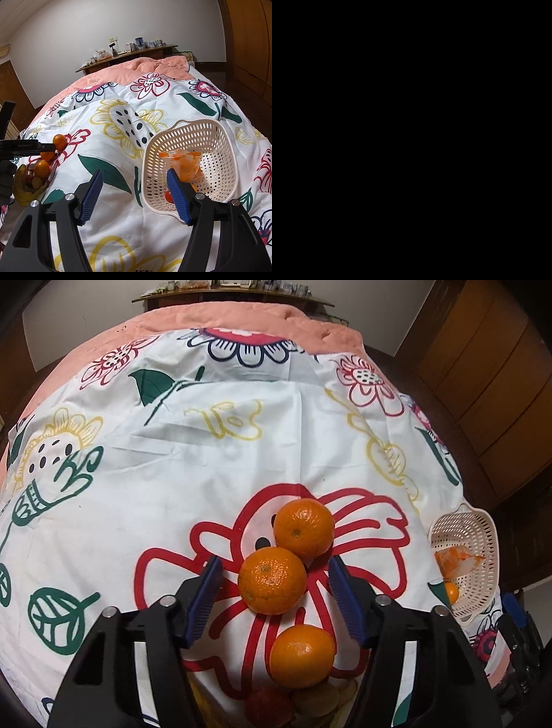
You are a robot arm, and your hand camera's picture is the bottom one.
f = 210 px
What is the true 3D distance from the spot at (191, 608) to the spot at (158, 418), in centimeters? Leave out the unit.
Answer: 19.2
Given the spot at (246, 372) and the spot at (361, 636), return the one farther from the camera.
Answer: spot at (246, 372)
How far away from the viewer does the spot at (328, 402) sit, in centimeters? Leave out the unit.
Answer: 22.2
Depth check: is the spot at (450, 474) in front of the spot at (158, 418) from the camera's point of view?
Answer: Nope
How far does the camera sit from the spot at (191, 608), in centimeters? Leave out the unit.
Answer: 7.3
Can you tell how far the spot at (183, 494) is from the camera, in centimeters? Leave out the unit.
Answer: 14.1
